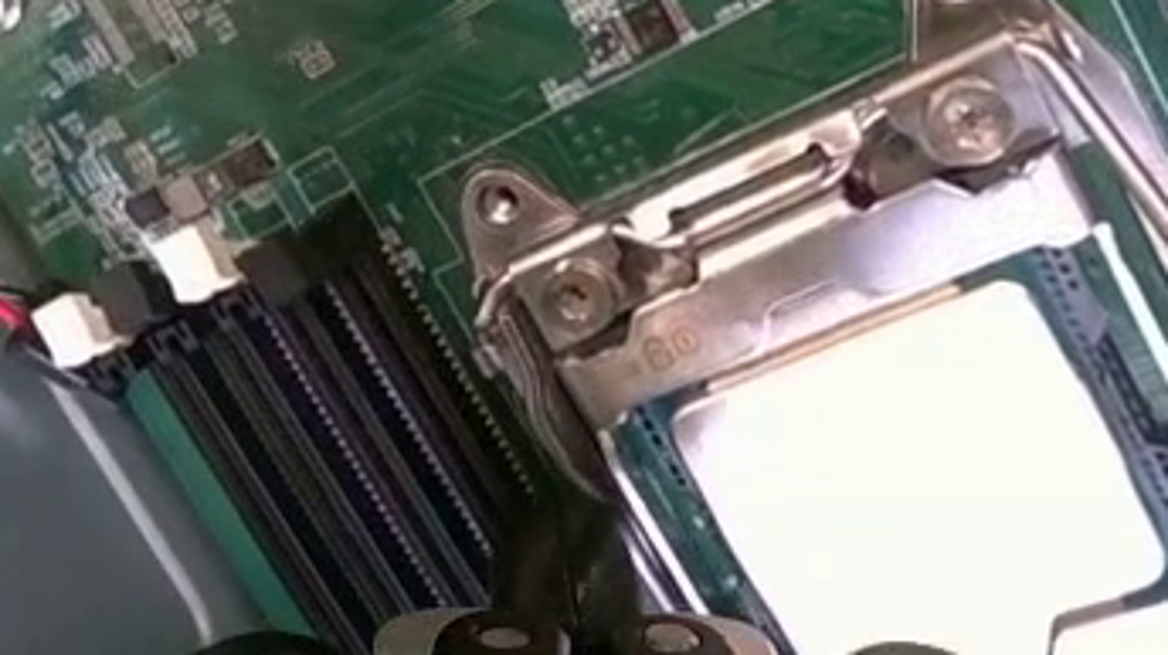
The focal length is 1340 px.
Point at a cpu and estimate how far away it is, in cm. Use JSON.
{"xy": [911, 463], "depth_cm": 14.5}
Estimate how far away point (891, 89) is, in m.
0.14
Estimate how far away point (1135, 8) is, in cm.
13.1
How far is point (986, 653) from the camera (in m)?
0.15
